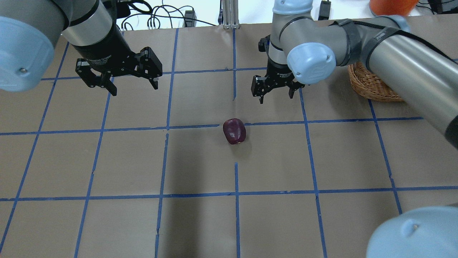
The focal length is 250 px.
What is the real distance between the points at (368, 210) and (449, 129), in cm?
52.0
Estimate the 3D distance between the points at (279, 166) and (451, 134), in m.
0.532
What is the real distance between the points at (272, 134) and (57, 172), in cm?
74.2
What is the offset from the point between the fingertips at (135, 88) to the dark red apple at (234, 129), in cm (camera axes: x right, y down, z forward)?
22.0, 9.1, 25.4
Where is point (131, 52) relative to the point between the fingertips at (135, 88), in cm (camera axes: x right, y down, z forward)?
2.9, -4.8, -9.8
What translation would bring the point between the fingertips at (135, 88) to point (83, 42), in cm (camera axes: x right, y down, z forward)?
-1.1, -3.9, -17.6
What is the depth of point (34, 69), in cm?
25.5
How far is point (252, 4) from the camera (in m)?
1.231
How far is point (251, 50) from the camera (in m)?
1.018
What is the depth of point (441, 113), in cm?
31.7
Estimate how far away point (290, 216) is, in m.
0.748
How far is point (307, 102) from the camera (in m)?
0.904
